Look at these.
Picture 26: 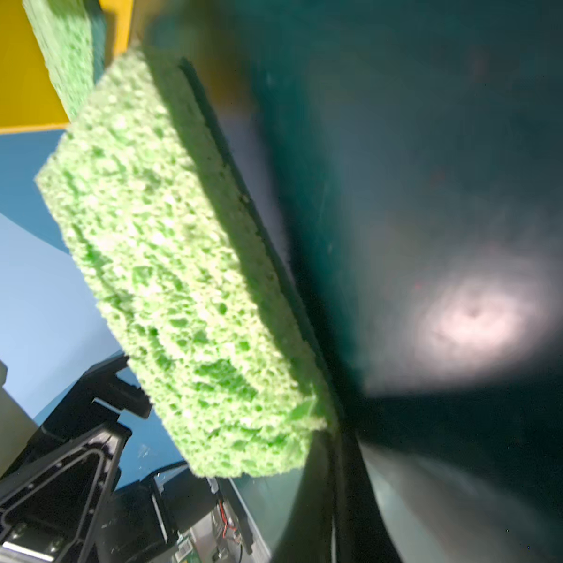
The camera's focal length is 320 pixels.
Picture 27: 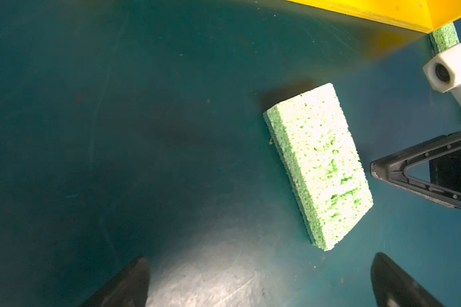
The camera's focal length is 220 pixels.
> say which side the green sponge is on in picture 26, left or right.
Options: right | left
left
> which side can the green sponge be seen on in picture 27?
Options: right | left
right
